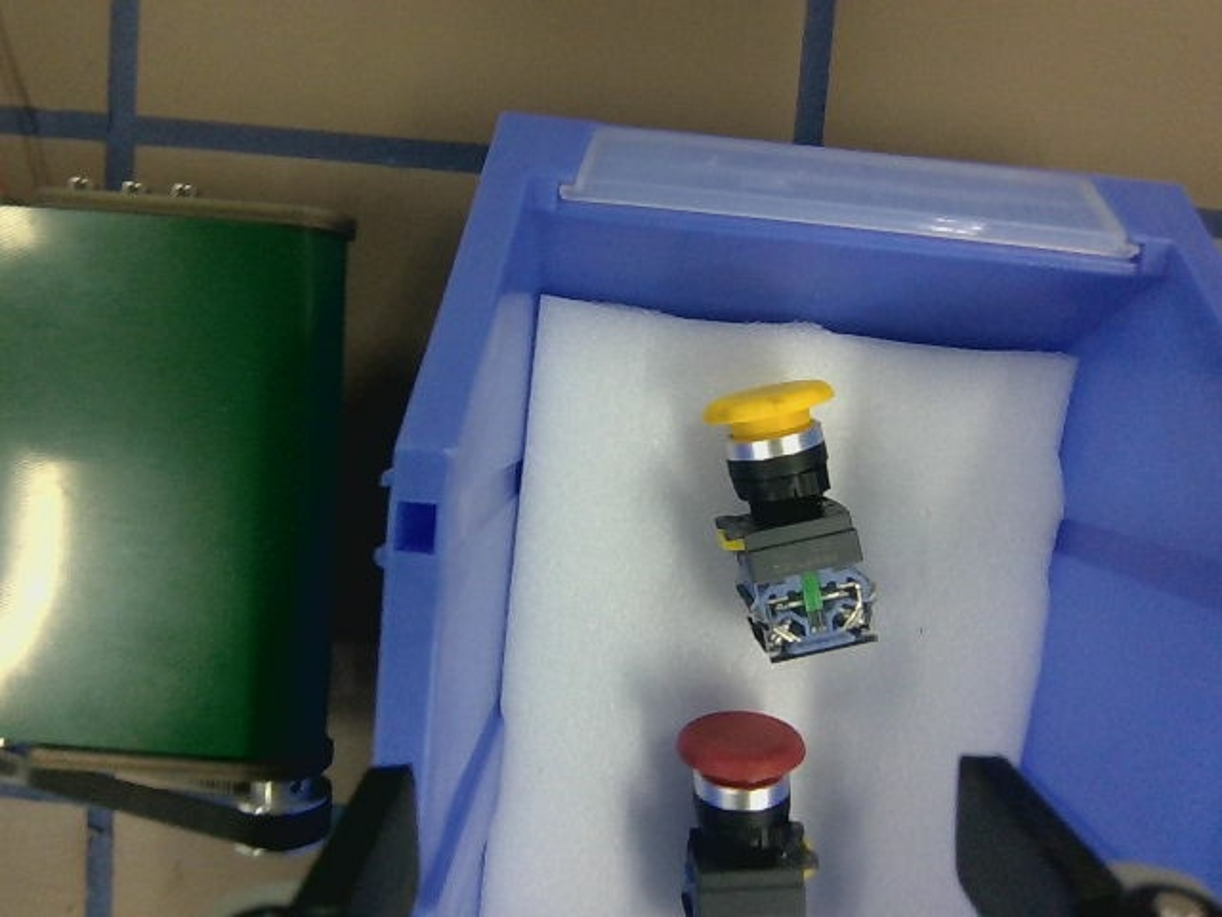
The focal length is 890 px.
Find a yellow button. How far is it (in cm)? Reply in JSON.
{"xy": [766, 411], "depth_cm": 25.4}
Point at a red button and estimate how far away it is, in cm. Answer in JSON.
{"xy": [745, 749], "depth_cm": 26.2}
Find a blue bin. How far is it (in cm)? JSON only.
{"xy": [1127, 715], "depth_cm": 24.3}
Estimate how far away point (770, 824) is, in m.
0.262
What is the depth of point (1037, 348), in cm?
28.5
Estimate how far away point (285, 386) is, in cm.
24.5
